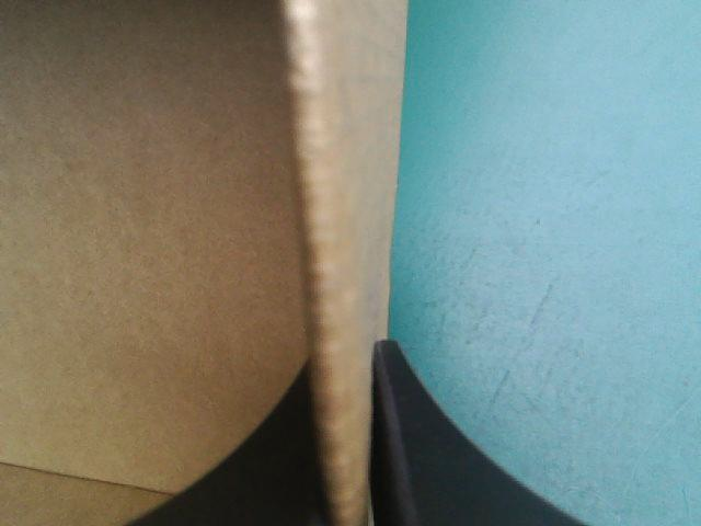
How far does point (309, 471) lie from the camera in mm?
71

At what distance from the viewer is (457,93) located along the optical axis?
0.356 meters

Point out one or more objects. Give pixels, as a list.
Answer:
- thin board [341, 219]

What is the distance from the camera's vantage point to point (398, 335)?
31.5 cm

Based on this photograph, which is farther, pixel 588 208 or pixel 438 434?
pixel 588 208

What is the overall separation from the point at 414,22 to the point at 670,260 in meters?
0.222

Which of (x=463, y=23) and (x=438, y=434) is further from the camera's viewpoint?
(x=463, y=23)

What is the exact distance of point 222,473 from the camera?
0.070 meters

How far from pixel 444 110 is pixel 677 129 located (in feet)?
0.449

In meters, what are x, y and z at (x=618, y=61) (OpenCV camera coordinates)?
(0.168, -0.110, 0.341)

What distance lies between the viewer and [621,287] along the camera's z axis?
30.2 centimetres

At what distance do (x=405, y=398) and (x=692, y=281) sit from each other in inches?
10.63

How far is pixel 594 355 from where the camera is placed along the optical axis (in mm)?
294

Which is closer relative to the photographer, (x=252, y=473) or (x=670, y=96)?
(x=252, y=473)

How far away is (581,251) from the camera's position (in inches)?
12.23

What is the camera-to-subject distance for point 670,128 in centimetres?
32.3

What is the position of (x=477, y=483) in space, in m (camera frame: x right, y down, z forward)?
(0.016, 0.031, 0.069)

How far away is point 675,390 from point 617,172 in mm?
124
